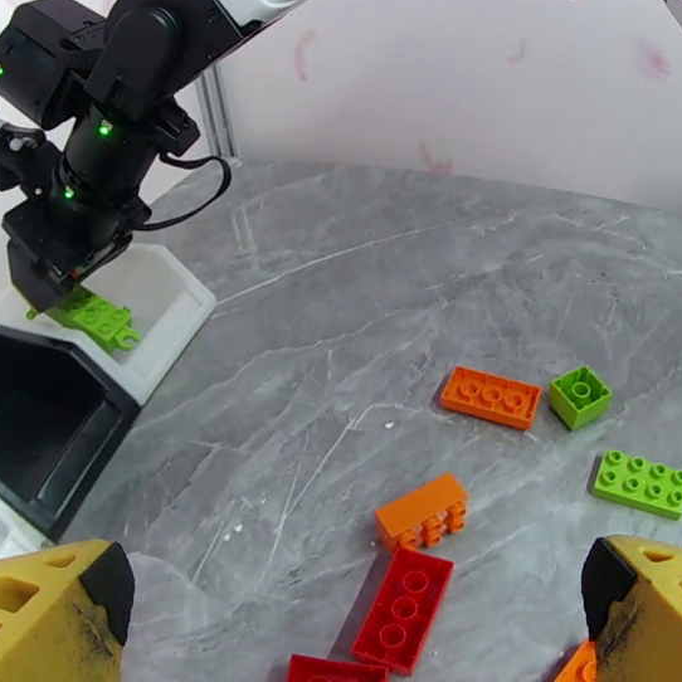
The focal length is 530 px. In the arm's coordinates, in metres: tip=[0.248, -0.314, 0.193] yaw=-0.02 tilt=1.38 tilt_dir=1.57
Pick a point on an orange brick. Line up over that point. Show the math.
Orange brick: pixel (583, 656)
Going straight down, the gripper lands: below the image
Offset right in the image ≈ 0.094 m
Offset up in the image ≈ 0.013 m
Image right, in the arm's axes = (cos(yaw), sin(yaw)) = (cos(-0.02), sin(-0.02)) = (1.000, -0.020)
Image up, in the arm's axes = (-sin(yaw), cos(yaw)) = (0.020, 1.000)
Move = offset right * image right + offset up * image up = 0.094 * (1.000, -0.020) + 0.013 * (0.020, 1.000) = (0.094, 0.011) m
New position = tip + move = (0.248, -0.314) + (0.094, 0.011) = (0.342, -0.303) m
Distance to move = sqrt(0.094^2 + 0.011^2) = 0.095 m
Lined up before the move (within 0.02 m)? 0.095 >= 0.02, so no
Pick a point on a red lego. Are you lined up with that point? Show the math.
Red lego: pixel (394, 632)
Going straight down, the gripper lands: below the image
Offset right in the image ≈ -0.002 m
Offset up in the image ≈ 0.039 m
Image right, in the arm's axes = (cos(yaw), sin(yaw)) = (cos(-0.02), sin(-0.02)) = (1.000, -0.020)
Image up, in the arm's axes = (-sin(yaw), cos(yaw)) = (0.020, 1.000)
Move = offset right * image right + offset up * image up = -0.002 * (1.000, -0.020) + 0.039 * (0.020, 1.000) = (-0.001, 0.039) m
New position = tip + move = (0.248, -0.314) + (-0.001, 0.039) = (0.247, -0.275) m
Distance to move = sqrt((-0.001)^2 + 0.039^2) = 0.039 m
Lined up (within 0.02 m)? 0.039 >= 0.02, so no
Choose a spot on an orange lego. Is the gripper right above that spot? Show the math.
Orange lego: pixel (495, 399)
Going straight down, the gripper lands: below the image
Offset right in the image ≈ 0.072 m
Offset up in the image ≈ 0.192 m
Image right, in the arm's axes = (cos(yaw), sin(yaw)) = (cos(-0.02), sin(-0.02)) = (1.000, -0.020)
Image up, in the arm's axes = (-sin(yaw), cos(yaw)) = (0.020, 1.000)
Move = offset right * image right + offset up * image up = 0.072 * (1.000, -0.020) + 0.192 * (0.020, 1.000) = (0.076, 0.191) m
New position = tip + move = (0.248, -0.314) + (0.076, 0.191) = (0.324, -0.123) m
Distance to move = sqrt(0.076^2 + 0.191^2) = 0.206 m
Lined up (within 0.02 m)? 0.206 >= 0.02, so no
